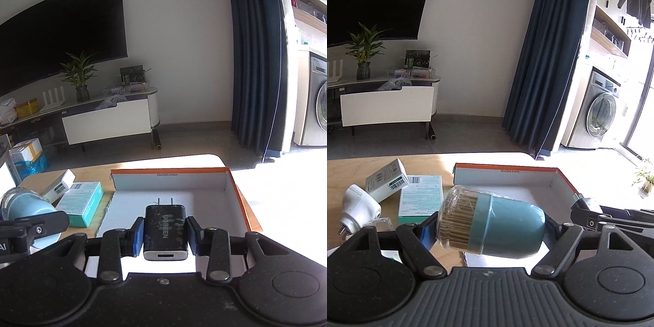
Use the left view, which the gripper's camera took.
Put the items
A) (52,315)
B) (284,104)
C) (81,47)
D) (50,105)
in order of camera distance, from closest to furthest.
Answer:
(52,315)
(284,104)
(81,47)
(50,105)

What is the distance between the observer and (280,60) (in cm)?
82.4

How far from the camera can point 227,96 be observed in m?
1.494

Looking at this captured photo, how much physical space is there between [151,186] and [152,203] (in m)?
0.039

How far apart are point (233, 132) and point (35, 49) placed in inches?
74.47

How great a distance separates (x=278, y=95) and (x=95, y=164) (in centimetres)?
126.9

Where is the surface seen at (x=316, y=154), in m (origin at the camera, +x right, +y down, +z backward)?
(1.281, -0.109, -1.194)

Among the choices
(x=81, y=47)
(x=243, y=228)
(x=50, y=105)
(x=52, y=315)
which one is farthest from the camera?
(x=50, y=105)

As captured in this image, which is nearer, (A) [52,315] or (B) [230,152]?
(A) [52,315]

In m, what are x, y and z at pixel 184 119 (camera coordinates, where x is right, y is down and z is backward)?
(0.183, -0.385, -1.623)

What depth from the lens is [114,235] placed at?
85mm

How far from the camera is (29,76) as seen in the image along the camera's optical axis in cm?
121.6

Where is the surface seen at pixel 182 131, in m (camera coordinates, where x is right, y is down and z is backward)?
(0.166, -0.285, -1.638)

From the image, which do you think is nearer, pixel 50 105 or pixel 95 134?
pixel 95 134

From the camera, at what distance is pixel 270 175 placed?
1001 mm

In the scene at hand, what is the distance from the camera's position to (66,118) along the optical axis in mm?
1084

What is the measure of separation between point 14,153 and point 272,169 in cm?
172.5

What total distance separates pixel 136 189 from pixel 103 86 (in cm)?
132.1

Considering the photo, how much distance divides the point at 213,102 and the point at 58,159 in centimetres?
139.2

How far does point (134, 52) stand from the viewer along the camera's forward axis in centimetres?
129.1

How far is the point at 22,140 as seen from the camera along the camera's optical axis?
1236 millimetres

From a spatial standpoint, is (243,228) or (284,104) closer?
(243,228)

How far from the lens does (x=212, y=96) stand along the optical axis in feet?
4.932
